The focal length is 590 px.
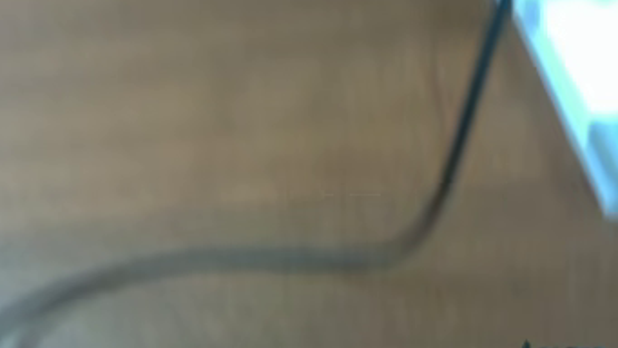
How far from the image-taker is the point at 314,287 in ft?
0.72

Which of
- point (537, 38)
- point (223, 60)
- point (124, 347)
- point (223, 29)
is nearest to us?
point (124, 347)

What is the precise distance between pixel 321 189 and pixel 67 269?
11.2 cm

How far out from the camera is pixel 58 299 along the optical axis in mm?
231

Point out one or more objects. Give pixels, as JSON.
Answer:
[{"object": "cable", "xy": [241, 265]}]

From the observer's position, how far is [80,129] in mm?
301

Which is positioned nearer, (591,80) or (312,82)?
(591,80)

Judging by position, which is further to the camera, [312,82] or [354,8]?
[354,8]

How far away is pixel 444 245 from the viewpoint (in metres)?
0.23

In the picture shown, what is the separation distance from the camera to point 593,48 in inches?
9.90

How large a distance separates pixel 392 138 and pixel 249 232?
0.08 metres

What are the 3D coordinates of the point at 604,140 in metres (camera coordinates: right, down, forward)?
(0.107, -0.012, 0.221)

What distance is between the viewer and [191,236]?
0.24 m

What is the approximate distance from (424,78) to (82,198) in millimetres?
173

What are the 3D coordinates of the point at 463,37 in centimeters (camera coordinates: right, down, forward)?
(7.9, -7.1, 30.9)

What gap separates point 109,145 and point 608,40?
0.23 m

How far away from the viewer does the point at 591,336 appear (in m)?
0.20

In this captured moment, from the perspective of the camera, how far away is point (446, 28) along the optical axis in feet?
1.04
